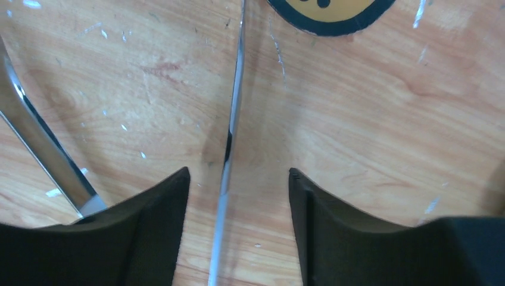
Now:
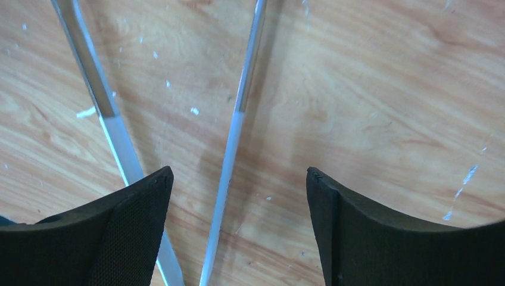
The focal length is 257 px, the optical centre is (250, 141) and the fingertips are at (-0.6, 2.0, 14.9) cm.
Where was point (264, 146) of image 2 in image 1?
[251, 203]
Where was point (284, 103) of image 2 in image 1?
[267, 163]
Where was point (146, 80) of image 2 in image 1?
[118, 154]
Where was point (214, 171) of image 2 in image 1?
[203, 229]
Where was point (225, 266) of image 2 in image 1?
out of view
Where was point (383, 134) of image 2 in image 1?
[360, 181]
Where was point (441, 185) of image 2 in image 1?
[408, 216]
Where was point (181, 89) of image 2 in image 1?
[159, 160]
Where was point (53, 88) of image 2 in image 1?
[11, 170]
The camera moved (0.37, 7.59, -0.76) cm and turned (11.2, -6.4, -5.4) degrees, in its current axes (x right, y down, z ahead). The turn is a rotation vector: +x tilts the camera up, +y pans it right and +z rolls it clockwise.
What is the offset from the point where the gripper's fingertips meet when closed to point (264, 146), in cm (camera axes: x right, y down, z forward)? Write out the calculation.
Match in image 1: (251, 203)
Lens distortion: small
Corrected for the turn = (251, 203) rotated by (-11.2, 6.4, 5.4) degrees = (272, 261)
Shift in y = 261 - 146 = 115 px
Pixels from centre = 261 - 141 = 120 px
Depth = (focal length * move down - pixels from centre * move ahead) / shift = (257 * 7.59 - 120 * (-0.76)) / 115 = (1950.63 - (-91.2)) / 115 = 2041.83 / 115 = 17.8 cm
Right of the camera = (x - centre x) * depth / focal length = (264 - 250) * 17.8 / 257 = 1.0 cm
Down from the camera = (y - centre y) * depth / focal length = (146 - 141) * 17.8 / 257 = 0.3 cm
From the fingertips = (right, down, depth) - fingertips = (1.0, 0.3, 17.8) - (-0.6, 2.0, 14.9) = (1.6, -1.7, 2.9) cm
If I closed now, would that point be between the fingertips? no
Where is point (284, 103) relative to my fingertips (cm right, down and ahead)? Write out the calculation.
Match in image 1: (267, 163)
Lens distortion: small
Corrected for the turn = (267, 163) rotated by (-11.2, 6.4, 5.4) degrees = (293, 219)
Shift in y = 219 - 103 = 116 px
Pixels from centre = 219 - 141 = 78 px
Depth = (focal length * move down - pixels from centre * move ahead) / shift = (257 * 7.59 - 78 * (-0.76)) / 116 = (1950.63 - (-59.28)) / 116 = 2009.91 / 116 = 17.3 cm
Right of the camera = (x - centre x) * depth / focal length = (284 - 250) * 17.3 / 257 = 2.3 cm
Down from the camera = (y - centre y) * depth / focal length = (103 - 141) * 17.3 / 257 = -2.6 cm
From the fingertips = (right, down, depth) - fingertips = (2.3, -2.6, 17.3) - (-0.6, 2.0, 14.9) = (2.9, -4.6, 2.4) cm
If I closed now, would that point be between the fingertips? no
